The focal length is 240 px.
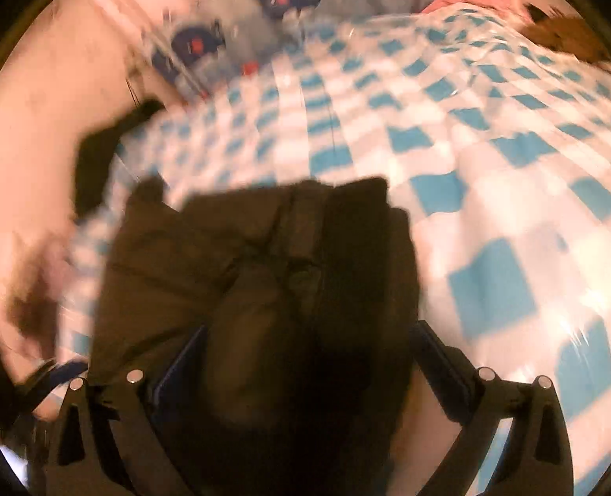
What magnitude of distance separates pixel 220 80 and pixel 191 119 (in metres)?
0.306

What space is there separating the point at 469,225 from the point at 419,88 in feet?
0.975

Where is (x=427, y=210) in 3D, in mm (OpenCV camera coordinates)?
(110, -35, 200)

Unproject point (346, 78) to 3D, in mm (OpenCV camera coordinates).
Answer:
(84, -360, 420)

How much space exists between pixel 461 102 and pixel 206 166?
507 millimetres

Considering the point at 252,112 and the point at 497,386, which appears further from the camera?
the point at 252,112

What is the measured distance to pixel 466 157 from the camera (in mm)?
204

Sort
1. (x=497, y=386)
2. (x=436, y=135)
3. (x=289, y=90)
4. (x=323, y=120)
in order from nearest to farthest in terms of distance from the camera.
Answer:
1. (x=497, y=386)
2. (x=436, y=135)
3. (x=323, y=120)
4. (x=289, y=90)

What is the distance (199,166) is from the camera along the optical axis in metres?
0.513

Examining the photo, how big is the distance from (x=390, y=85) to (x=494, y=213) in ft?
1.070

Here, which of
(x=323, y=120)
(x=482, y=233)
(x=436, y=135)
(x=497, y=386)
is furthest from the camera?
(x=323, y=120)

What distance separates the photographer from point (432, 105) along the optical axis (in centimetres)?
28.1

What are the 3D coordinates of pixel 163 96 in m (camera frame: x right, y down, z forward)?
(-0.676, -0.728, 0.843)

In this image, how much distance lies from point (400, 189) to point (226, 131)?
50.6cm

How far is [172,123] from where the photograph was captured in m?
0.718

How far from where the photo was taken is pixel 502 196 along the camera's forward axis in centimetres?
15.5

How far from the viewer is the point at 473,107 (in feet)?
0.807

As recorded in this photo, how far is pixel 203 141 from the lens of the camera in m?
0.616

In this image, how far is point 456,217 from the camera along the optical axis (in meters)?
0.179

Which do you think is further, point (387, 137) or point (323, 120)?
point (323, 120)

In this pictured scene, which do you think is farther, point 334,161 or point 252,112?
point 252,112

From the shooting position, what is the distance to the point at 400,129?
279 mm

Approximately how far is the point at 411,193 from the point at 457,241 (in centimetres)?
7.3
